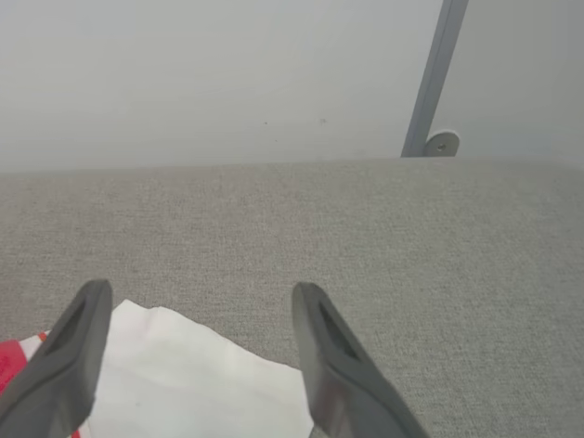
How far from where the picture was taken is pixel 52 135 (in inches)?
19.49

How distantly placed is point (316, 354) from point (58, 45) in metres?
0.468

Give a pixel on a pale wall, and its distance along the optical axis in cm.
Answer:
(66, 19), 42.0 cm

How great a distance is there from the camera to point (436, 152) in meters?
0.678

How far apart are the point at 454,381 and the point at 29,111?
1.569 ft

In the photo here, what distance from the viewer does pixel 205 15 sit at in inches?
17.58

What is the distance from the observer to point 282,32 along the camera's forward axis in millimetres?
474

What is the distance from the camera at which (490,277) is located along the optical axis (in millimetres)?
308

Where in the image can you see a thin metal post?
[450, 19]

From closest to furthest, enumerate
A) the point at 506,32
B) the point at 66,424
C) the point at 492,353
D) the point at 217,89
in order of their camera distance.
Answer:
the point at 66,424, the point at 492,353, the point at 217,89, the point at 506,32

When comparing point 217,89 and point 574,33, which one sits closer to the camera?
point 217,89

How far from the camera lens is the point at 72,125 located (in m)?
0.491

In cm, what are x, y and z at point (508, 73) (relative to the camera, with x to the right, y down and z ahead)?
(26.0, -17.9, 62.4)

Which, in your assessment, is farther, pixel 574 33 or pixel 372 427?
pixel 574 33

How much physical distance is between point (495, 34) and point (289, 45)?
0.260 metres

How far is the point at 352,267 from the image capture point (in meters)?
0.298

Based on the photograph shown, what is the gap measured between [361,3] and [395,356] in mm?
357

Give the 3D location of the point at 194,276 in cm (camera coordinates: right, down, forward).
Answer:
(-5.9, 3.6, 27.6)

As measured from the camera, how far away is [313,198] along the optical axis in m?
0.355
